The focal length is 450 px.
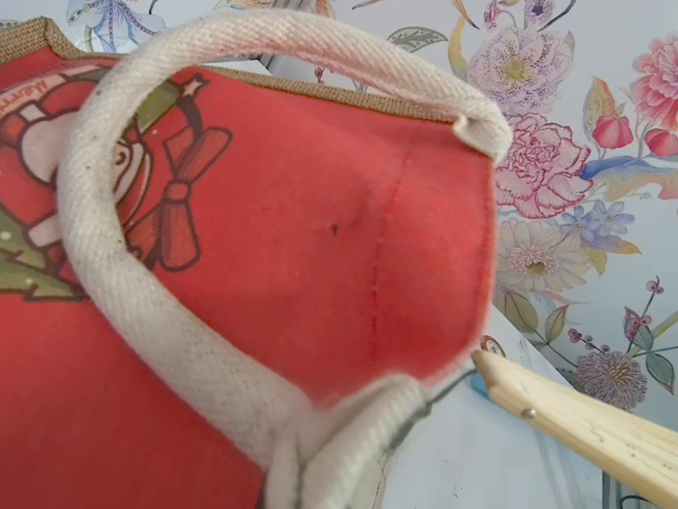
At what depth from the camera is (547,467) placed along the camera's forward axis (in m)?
0.522

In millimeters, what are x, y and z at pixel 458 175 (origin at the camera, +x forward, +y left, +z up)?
(144, -36, 23)

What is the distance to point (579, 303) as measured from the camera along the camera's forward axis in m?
0.675

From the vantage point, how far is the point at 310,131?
0.151m

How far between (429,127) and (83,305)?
121 mm

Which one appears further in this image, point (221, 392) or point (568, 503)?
point (568, 503)

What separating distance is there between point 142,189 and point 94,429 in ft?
0.218

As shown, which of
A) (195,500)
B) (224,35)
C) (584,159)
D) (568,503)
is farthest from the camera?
(584,159)

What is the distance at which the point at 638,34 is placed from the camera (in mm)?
544

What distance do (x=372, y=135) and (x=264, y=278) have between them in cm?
6.2

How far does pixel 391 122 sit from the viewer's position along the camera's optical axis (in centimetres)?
16.1

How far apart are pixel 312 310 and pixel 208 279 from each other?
1.17 inches

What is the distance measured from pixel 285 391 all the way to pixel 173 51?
107 millimetres

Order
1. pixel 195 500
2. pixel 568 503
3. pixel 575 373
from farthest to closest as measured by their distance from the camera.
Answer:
pixel 575 373
pixel 568 503
pixel 195 500

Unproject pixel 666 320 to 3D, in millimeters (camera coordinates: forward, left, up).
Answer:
(636, -426, -80)

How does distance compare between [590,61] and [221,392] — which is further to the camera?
[590,61]

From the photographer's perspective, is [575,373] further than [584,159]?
Yes

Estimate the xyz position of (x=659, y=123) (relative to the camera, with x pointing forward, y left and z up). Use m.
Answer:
(0.566, -0.377, 0.147)

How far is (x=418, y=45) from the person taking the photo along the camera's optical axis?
65.4 cm

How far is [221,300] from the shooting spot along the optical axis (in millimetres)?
120

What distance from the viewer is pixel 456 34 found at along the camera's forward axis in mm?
628

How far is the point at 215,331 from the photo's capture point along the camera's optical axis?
0.374 feet

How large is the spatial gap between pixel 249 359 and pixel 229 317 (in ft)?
0.045
